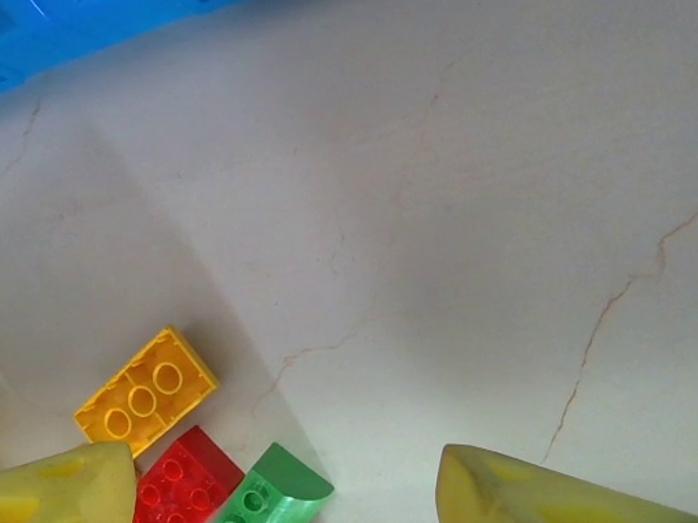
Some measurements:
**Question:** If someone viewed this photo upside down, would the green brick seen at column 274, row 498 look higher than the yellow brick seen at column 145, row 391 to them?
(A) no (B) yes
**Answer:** B

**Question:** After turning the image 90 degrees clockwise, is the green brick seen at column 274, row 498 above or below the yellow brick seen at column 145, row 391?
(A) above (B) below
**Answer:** B

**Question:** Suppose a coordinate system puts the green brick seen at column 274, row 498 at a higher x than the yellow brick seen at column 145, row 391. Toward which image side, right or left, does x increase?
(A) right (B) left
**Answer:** A

